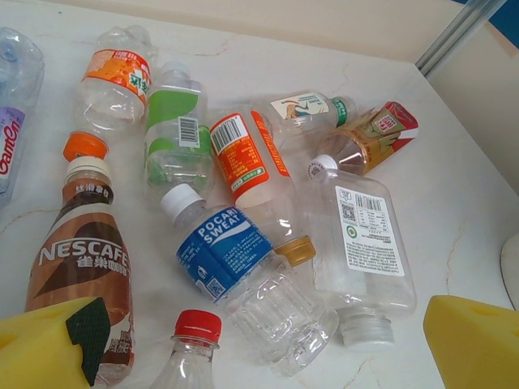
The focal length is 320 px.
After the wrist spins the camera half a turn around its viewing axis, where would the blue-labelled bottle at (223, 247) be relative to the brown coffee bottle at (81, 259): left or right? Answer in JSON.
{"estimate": "left"}
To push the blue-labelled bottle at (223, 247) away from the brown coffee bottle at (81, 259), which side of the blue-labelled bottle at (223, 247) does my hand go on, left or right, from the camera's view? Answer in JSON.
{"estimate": "left"}
